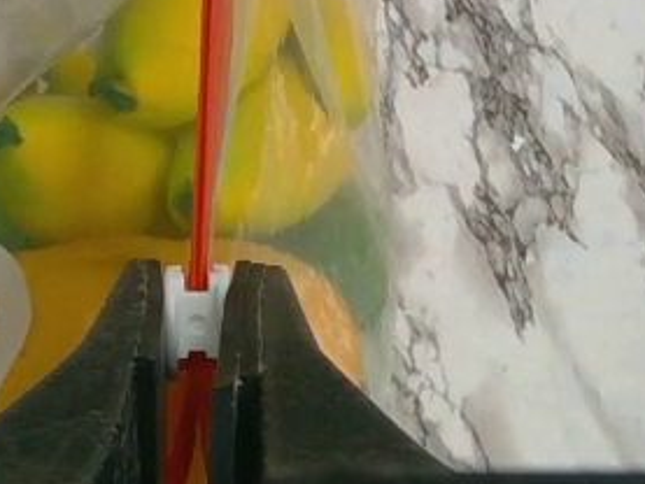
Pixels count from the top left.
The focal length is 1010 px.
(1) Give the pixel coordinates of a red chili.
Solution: I'd need a view that shows the red chili, and this one doesn't.
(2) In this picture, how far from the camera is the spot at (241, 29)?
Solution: 15.5 centimeters
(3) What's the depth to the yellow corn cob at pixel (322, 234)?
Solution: This photo doesn't show any yellow corn cob.
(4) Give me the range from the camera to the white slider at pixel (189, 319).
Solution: 13.1 centimeters
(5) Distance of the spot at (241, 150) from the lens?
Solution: 16.0 centimeters
